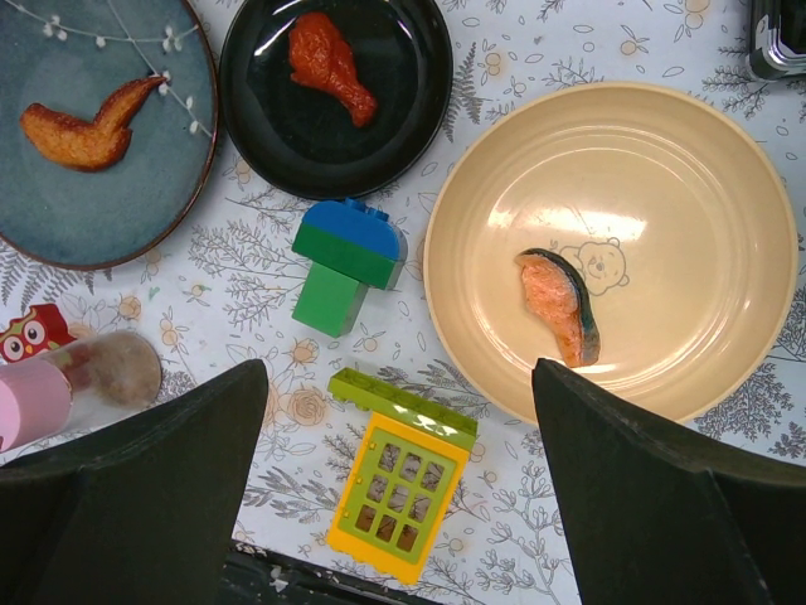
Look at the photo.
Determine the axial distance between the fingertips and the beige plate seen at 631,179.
16.3 centimeters.
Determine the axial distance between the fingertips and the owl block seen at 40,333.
13.4 centimeters.
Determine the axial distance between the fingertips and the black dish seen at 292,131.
21.4 centimeters.
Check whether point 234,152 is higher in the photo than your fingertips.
Yes.
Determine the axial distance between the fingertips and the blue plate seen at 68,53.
27.6 centimeters.
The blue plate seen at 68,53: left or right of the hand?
Left.
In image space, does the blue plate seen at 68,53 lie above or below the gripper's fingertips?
Above.
